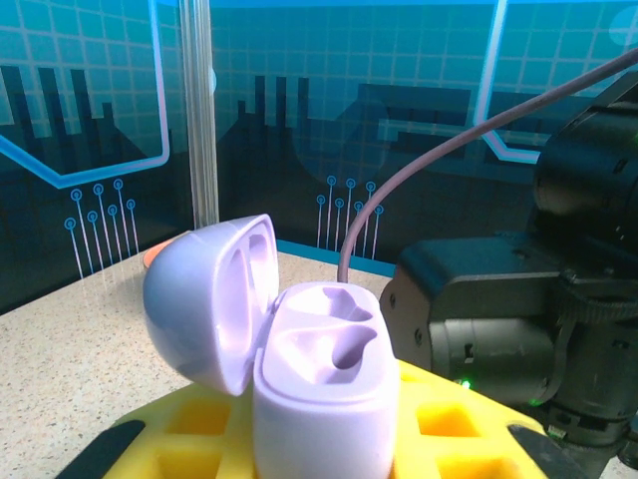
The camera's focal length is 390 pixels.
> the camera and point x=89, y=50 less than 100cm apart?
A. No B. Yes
B.
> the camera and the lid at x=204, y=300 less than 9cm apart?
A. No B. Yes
B.
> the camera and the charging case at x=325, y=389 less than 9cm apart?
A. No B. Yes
B.
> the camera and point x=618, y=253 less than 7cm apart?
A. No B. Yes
A.
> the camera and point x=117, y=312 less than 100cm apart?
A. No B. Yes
B.
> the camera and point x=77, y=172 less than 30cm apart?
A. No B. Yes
A.
